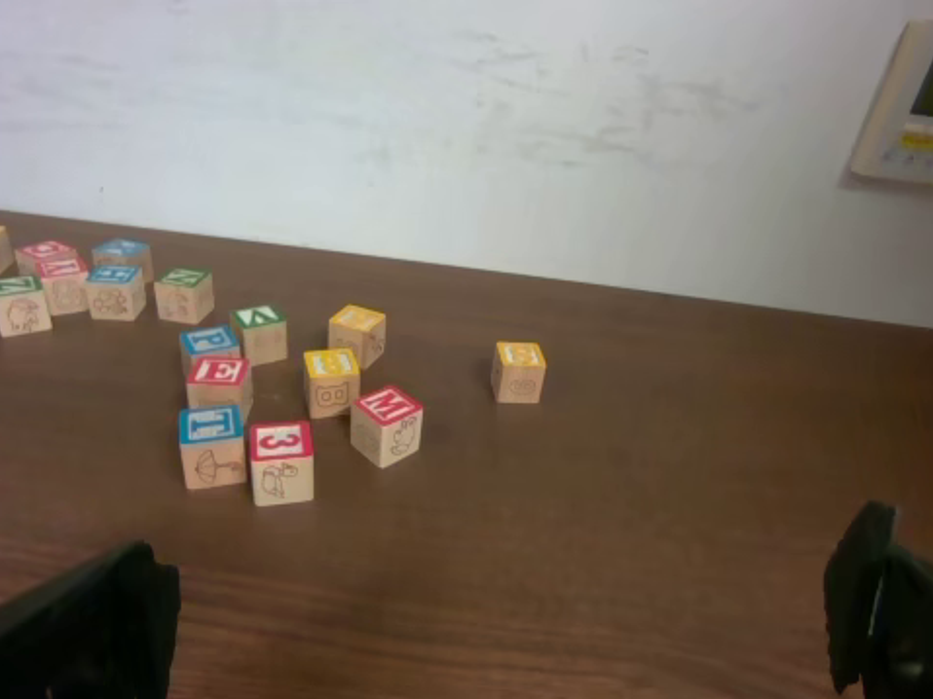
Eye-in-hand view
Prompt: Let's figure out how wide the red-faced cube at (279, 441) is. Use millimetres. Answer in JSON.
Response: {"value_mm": 29}

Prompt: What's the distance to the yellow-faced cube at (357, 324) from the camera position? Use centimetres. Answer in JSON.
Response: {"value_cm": 43.9}

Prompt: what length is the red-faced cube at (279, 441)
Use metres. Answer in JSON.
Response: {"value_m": 0.041}

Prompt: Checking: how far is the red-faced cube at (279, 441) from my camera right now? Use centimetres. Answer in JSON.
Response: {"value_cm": 32.5}

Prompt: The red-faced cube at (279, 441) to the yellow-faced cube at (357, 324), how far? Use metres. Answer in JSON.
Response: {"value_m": 0.132}

